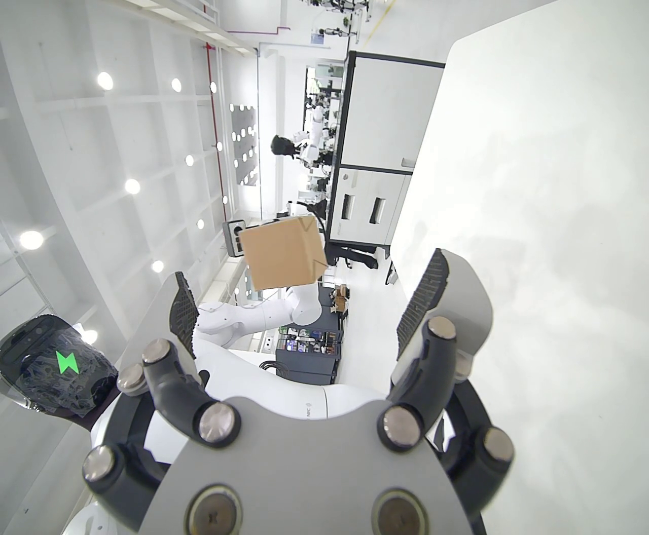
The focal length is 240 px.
- the spot at pixel (x=177, y=126) depth (from camera): 436 centimeters.
- the spot at pixel (x=123, y=508) depth estimate: 5 centimeters.
- the spot at pixel (x=358, y=21) distance from viewpoint: 441 centimeters.
